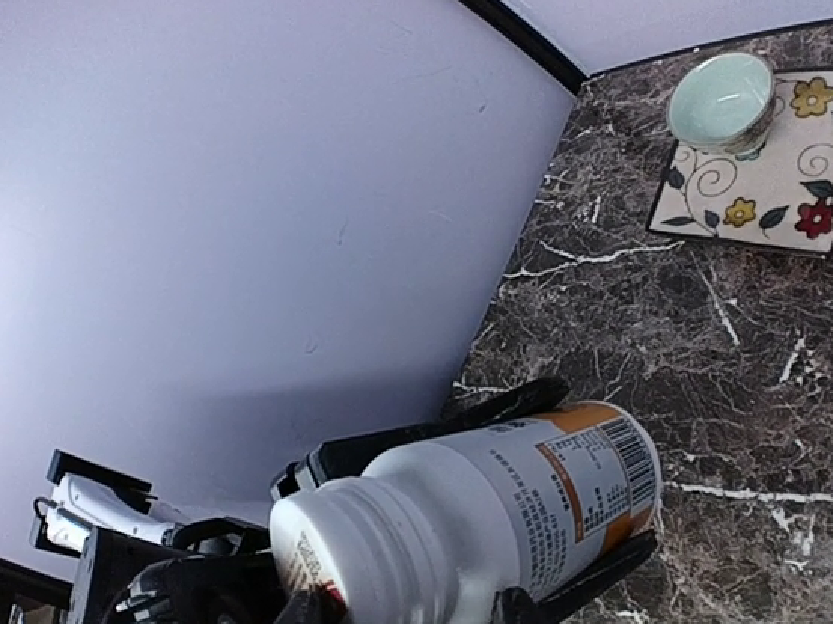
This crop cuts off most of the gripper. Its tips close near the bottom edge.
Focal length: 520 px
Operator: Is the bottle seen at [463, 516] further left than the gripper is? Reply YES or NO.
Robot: NO
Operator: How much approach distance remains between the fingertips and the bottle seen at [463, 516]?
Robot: 1.2 cm
